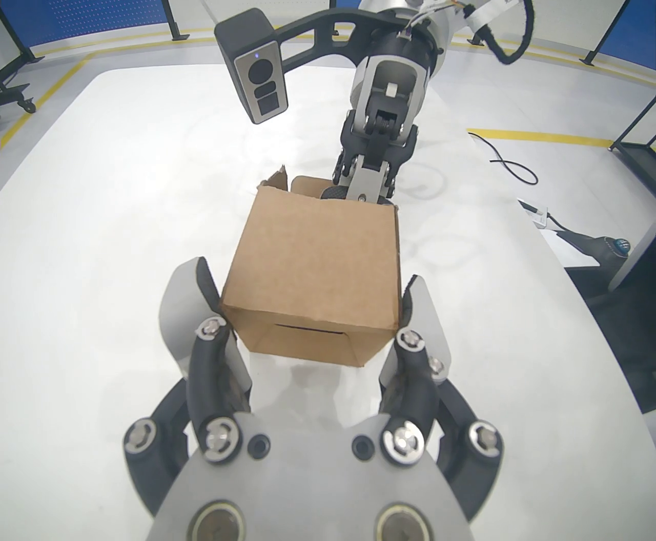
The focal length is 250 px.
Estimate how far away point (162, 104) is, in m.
0.339
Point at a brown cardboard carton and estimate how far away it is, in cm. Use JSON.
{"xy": [313, 286], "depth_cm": 11.0}
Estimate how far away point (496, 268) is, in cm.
22.6
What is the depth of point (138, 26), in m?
2.007
